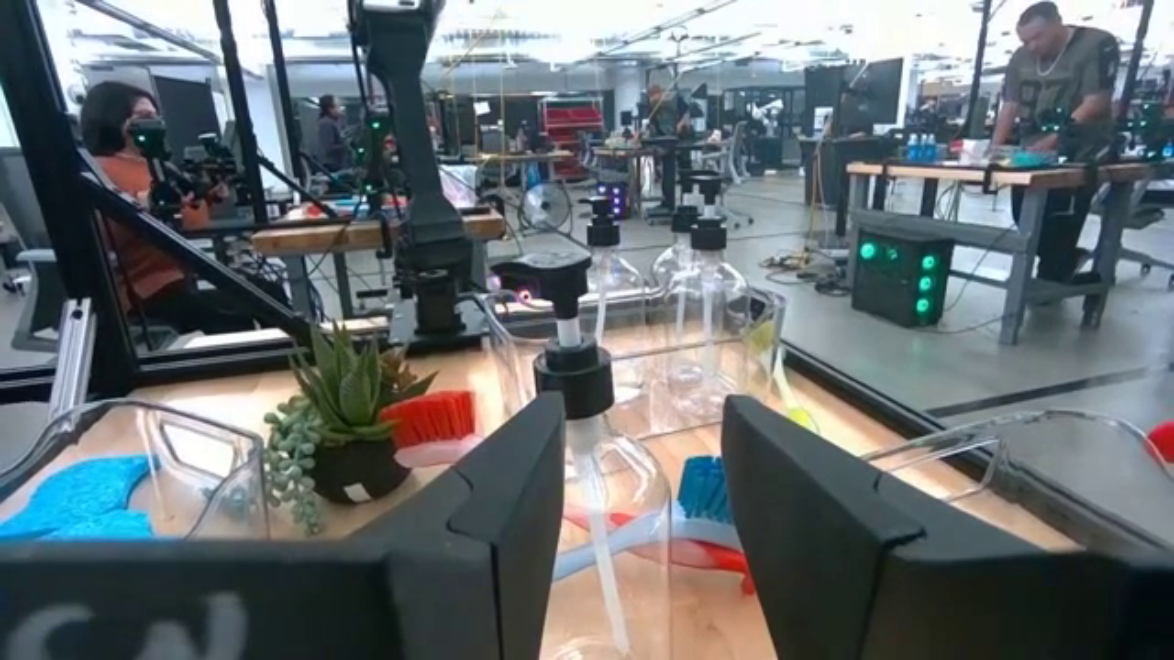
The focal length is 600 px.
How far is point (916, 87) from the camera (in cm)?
362.3
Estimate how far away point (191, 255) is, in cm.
68.5
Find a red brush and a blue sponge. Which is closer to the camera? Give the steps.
Red brush: at (433, 431), depth ≈ 39.4 cm
Blue sponge: at (87, 492), depth ≈ 44.1 cm
Depths: 39.4 < 44.1
Closer: red brush
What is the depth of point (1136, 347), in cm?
289.2
